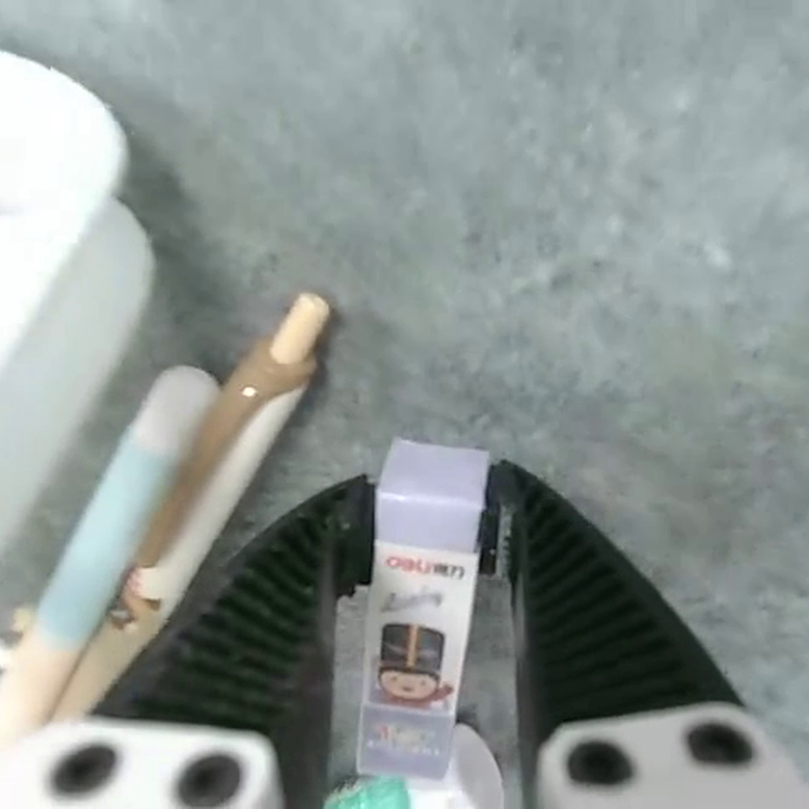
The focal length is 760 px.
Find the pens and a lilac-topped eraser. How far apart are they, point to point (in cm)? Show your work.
Pens: pixel (167, 511), depth ≈ 13.4 cm
Lilac-topped eraser: pixel (423, 590), depth ≈ 12.5 cm
Gap across the image ≈ 4.7 cm
Depth gap = 13.4 - 12.5 = 0.9 cm
Straight-line distance = sqrt(gap across the image^2 + depth gap^2) = sqrt(4.7^2 + 0.9^2) = 4.8 cm
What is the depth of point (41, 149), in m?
0.100
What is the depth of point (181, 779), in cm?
7.1
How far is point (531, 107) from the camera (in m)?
0.117
